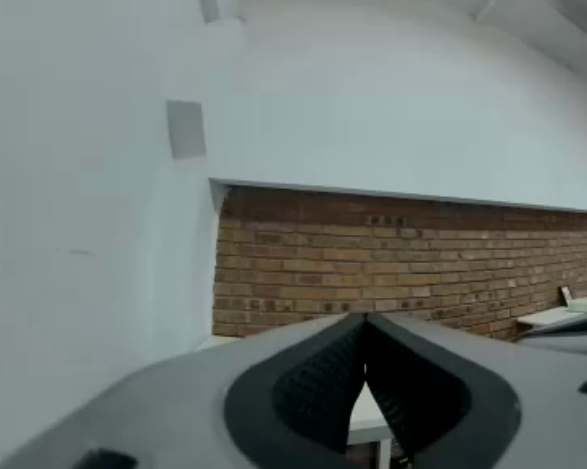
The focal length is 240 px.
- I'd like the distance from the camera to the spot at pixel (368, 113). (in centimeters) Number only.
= 104.2
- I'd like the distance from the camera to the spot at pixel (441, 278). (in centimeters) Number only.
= 108.6
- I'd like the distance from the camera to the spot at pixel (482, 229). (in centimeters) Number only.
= 111.0
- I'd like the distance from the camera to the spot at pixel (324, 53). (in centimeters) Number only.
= 109.7
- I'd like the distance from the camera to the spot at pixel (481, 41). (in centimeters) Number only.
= 113.9
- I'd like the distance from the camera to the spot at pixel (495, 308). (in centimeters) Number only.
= 104.7
